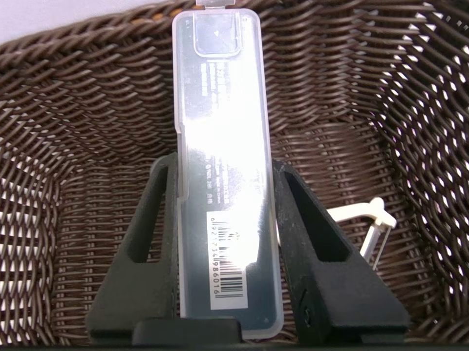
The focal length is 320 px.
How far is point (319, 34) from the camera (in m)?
0.165
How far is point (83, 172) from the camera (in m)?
0.245
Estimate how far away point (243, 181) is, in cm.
15.5
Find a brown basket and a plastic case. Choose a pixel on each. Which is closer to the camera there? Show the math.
Brown basket: pixel (36, 130), depth: about 21.5 cm
Plastic case: pixel (229, 273), depth: about 14.8 cm
Depths: 14.8 < 21.5
Answer: plastic case
